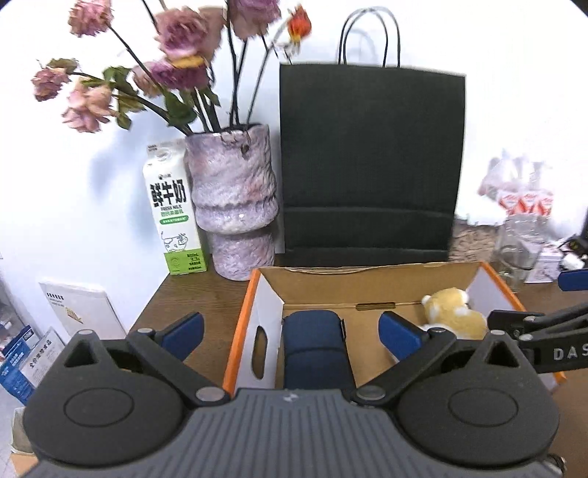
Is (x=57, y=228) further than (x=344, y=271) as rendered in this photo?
Yes

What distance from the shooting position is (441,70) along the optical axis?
0.34 m

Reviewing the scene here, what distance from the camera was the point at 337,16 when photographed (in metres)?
0.32

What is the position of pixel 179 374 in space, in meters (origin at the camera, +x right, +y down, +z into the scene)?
(-0.031, 0.035, 0.066)

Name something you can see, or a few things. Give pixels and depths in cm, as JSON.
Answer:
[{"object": "black paper bag", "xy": [371, 161], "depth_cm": 34.1}, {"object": "open cardboard box", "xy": [253, 293], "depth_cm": 31.1}, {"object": "stone vase", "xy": [236, 198], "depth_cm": 36.3}, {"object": "milk carton", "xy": [173, 213], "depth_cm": 41.6}, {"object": "dark blue case", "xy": [313, 341], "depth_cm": 28.6}]

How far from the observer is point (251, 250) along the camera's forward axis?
0.42m

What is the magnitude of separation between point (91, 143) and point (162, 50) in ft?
1.37

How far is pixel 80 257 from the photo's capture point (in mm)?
625

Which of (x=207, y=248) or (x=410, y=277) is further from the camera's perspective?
(x=207, y=248)

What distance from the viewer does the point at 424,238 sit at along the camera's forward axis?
0.38m

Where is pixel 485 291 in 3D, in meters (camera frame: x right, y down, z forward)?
(0.270, 0.062, 0.311)

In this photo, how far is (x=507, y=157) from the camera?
0.36m

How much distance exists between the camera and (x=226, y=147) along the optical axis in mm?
332

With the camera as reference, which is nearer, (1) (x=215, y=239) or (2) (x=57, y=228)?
(1) (x=215, y=239)

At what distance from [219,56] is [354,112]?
0.834 feet

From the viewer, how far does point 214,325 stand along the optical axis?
35.7 cm

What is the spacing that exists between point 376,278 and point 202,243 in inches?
11.54

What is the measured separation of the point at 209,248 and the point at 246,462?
0.48 metres
